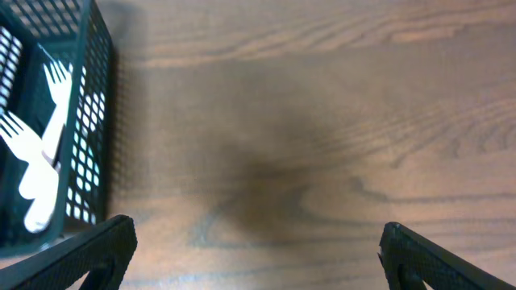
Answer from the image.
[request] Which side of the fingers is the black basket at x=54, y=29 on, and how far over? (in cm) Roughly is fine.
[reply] left: 26 centimetres
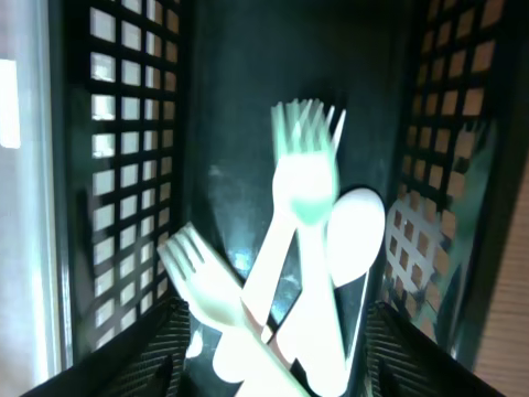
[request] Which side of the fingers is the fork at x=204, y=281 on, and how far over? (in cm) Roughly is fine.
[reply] left: 4 centimetres
